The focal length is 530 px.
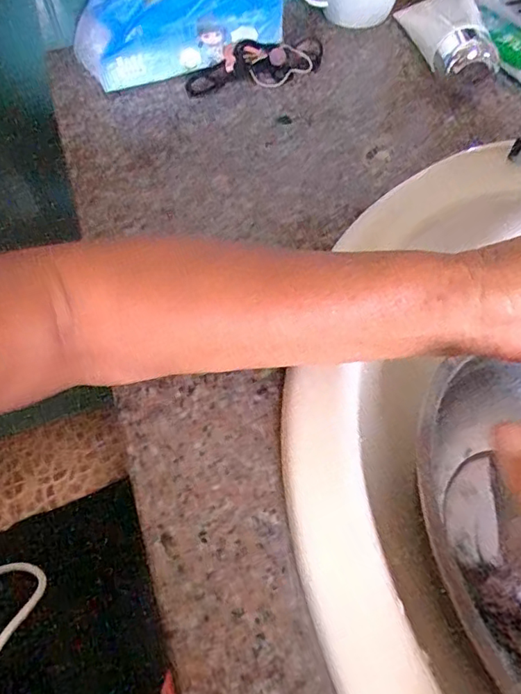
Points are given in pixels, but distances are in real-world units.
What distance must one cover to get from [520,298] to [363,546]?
13.4 centimetres

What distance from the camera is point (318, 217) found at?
1.273 ft

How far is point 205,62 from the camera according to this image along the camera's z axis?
47.6 centimetres

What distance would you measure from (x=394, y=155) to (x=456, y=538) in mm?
284

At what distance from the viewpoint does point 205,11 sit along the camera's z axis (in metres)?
0.459

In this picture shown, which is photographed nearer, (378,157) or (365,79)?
(378,157)

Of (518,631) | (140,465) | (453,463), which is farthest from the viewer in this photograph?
(453,463)

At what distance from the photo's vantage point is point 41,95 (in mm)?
475

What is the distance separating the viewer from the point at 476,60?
16.82 inches

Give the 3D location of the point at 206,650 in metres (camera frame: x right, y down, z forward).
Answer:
(-0.025, 0.135, 0.249)

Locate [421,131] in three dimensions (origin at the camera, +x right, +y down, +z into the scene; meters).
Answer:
(0.135, -0.182, 0.440)

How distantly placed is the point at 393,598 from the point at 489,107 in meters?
0.395

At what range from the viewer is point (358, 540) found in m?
0.266

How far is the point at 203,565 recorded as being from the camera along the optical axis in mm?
267

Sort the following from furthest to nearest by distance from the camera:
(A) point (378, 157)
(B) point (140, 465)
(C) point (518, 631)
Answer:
(A) point (378, 157)
(C) point (518, 631)
(B) point (140, 465)

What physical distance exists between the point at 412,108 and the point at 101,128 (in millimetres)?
274

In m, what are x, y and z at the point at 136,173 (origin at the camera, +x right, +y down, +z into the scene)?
(-0.102, -0.143, 0.416)

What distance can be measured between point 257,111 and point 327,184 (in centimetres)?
10.9

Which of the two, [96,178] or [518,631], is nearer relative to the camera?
[518,631]

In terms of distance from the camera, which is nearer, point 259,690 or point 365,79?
point 259,690

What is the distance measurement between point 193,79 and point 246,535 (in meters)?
0.404

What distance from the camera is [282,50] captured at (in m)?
0.484

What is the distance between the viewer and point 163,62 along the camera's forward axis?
1.527 feet
